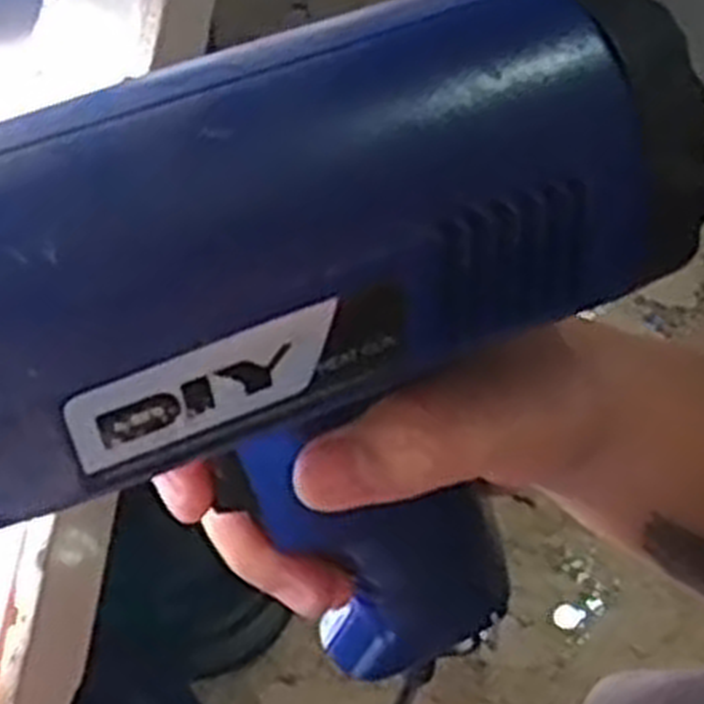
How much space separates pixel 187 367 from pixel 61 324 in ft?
0.071

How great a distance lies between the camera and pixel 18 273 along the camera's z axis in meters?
0.183

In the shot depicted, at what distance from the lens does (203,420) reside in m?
0.201

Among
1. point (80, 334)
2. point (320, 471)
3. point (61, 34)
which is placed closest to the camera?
point (80, 334)

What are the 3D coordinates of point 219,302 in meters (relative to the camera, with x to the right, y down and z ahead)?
(-0.022, -0.008, 0.192)

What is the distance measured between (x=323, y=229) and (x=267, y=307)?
0.016 meters

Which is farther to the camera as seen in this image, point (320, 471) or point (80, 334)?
point (320, 471)

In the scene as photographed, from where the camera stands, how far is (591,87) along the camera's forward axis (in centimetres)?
20.9

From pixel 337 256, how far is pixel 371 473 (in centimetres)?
6.3

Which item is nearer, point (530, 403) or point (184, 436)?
point (184, 436)

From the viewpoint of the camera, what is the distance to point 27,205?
18.7 cm

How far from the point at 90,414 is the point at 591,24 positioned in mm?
113

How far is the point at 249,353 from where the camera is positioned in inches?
7.74

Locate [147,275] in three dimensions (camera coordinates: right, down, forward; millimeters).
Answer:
(-33, -12, 188)

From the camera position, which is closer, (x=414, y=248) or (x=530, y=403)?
(x=414, y=248)

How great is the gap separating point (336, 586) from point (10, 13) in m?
0.735

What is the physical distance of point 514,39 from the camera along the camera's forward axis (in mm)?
213

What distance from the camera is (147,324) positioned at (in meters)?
0.189

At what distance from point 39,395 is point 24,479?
1.6 centimetres

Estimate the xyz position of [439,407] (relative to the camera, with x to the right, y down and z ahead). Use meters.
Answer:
(0.018, 0.011, 0.242)

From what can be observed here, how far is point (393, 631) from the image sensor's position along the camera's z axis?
31.9 cm

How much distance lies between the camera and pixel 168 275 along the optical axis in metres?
0.189

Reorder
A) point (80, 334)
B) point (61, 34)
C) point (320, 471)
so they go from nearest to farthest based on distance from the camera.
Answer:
point (80, 334) < point (320, 471) < point (61, 34)
